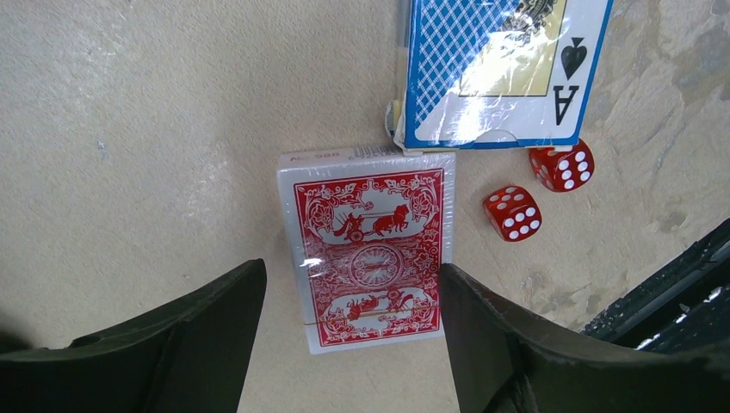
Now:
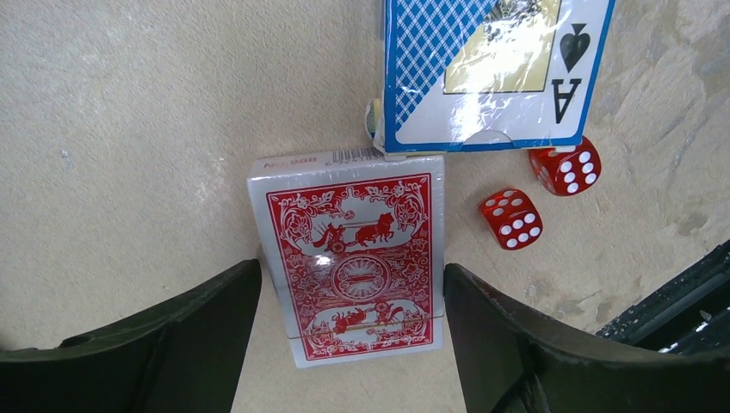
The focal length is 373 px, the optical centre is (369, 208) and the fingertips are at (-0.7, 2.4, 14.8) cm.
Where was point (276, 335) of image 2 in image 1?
[289, 324]
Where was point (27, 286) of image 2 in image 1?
[52, 274]
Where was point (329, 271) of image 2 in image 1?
[347, 259]
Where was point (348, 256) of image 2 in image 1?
[365, 245]
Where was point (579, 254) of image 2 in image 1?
[572, 248]
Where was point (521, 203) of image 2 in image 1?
[522, 198]
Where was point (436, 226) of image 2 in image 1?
[446, 218]
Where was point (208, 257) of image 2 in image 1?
[229, 247]
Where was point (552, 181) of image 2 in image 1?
[550, 179]
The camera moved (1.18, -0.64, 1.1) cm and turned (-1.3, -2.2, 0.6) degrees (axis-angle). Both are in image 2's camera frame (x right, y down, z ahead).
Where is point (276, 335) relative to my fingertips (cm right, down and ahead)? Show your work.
Match in image 1: (289, 324)
Lens distortion: small
With the camera's turn undone = (289, 324) rotated by (1.3, 2.2, -0.6) degrees = (306, 315)
Disparity in x = 306 - 276 = 30 px
Pixels from centre = 306 - 369 = -63 px
Depth = (focal length * move right - pixels from centre * move ahead) / disparity = (373 * 1.18 - (-63) * 1.1) / 30 = (440.14 - (-69.3)) / 30 = 509.44 / 30 = 17.0 cm
Right of the camera = (x - centre x) * depth / focal length = (276 - 369) * 17.0 / 373 = -4.2 cm
Down from the camera = (y - centre y) * depth / focal length = (335 - 208) * 17.0 / 373 = 5.8 cm
From the fingertips = (right, down, depth) - fingertips = (-4.2, 5.8, 17.0) - (-0.7, 2.4, 14.8) = (-3.5, 3.4, 2.2) cm
Between the fingers? no
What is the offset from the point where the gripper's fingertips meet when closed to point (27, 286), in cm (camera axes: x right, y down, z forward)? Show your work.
Match in image 1: (52, 274)
Lens distortion: small
With the camera's turn undone = (52, 274) rotated by (1.3, 2.2, -0.6) degrees = (78, 267)
Disparity in x = 78 - 27 = 51 px
Pixels from centre = 78 - 369 = -291 px
Depth = (focal length * move right - pixels from centre * move ahead) / disparity = (373 * 1.18 - (-291) * 1.1) / 51 = (440.14 - (-320.1)) / 51 = 760.24 / 51 = 14.9 cm
Right of the camera: about -13.9 cm
Down from the camera: about 3.2 cm
From the fingertips = (right, down, depth) - fingertips = (-13.9, 3.2, 14.9) - (-0.7, 2.4, 14.8) = (-13.2, 0.8, 0.1) cm
Between the fingers? no
